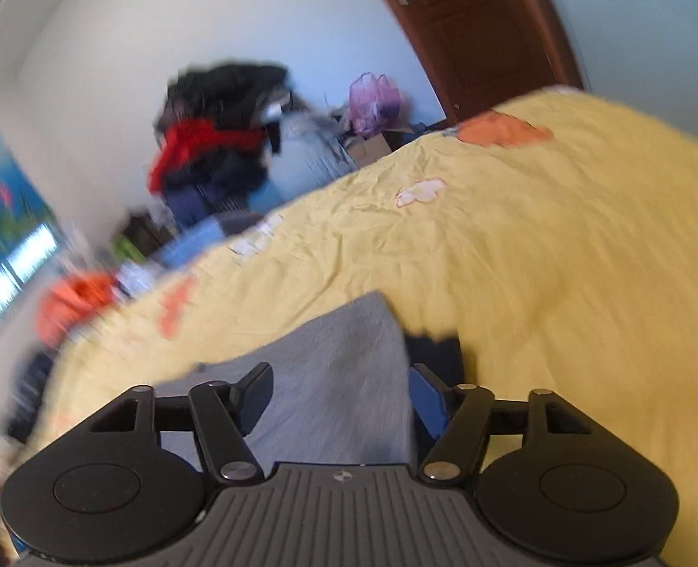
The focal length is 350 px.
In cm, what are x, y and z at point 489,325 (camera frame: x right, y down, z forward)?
(9.4, 2.8, 21.8)

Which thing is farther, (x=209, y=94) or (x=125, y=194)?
(x=125, y=194)

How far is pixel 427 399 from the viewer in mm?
103

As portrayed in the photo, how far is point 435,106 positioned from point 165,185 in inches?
65.42

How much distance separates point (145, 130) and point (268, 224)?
87.15 inches

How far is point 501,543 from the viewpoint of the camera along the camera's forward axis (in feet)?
0.127

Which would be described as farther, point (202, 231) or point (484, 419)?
point (202, 231)

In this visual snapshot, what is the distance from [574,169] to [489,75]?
2012 millimetres

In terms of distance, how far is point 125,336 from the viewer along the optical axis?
0.591m

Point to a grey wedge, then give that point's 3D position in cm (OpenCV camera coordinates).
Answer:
(346,377), at (-0.2, 6.9, 24.7)

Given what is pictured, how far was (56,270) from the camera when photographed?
1.689m

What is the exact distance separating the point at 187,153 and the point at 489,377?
1.642 meters

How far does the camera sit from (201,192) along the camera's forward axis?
149.8 centimetres

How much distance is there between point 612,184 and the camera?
0.232 m

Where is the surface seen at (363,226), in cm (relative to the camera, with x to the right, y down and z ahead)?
(1.8, -6.8, 40.7)

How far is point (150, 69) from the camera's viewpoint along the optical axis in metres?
1.747

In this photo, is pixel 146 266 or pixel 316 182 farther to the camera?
pixel 316 182

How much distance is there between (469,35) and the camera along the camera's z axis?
1611mm
